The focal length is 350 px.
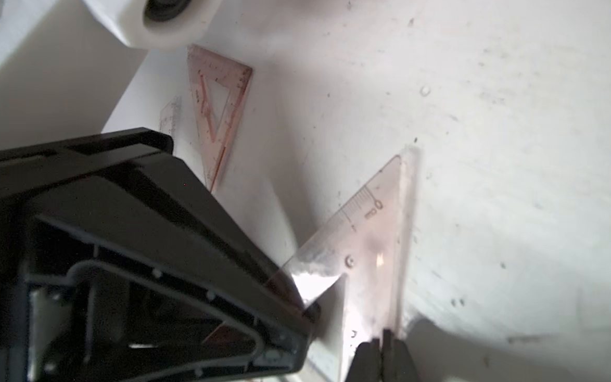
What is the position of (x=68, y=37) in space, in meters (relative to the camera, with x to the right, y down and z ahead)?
(-0.059, -0.037, 0.101)

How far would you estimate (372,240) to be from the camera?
0.353ft

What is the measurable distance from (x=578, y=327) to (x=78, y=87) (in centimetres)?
13.9

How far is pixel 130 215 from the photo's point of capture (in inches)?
4.00

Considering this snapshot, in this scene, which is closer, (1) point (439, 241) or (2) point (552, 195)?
(2) point (552, 195)

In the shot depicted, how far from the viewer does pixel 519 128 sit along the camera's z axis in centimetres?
7.4

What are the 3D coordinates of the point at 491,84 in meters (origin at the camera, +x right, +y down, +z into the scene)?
(0.047, -0.025, 0.080)

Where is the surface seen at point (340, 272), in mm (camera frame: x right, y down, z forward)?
(13, 25, 118)

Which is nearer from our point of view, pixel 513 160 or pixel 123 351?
pixel 513 160

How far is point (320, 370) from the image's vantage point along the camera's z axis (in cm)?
12.2

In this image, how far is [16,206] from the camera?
91 mm

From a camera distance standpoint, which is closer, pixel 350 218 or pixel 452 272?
pixel 452 272

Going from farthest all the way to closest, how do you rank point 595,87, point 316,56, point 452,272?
point 316,56, point 452,272, point 595,87

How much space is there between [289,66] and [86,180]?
0.275ft

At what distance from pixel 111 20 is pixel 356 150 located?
0.234ft

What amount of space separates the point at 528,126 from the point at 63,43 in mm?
117

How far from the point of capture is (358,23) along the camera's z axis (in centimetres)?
12.0

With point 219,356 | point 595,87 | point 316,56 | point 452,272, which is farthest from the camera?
point 316,56

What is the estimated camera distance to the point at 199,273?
100 mm

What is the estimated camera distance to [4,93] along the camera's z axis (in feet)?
0.332

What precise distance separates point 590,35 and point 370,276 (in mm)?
82

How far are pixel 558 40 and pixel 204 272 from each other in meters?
0.102

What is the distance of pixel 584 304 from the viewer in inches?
2.49
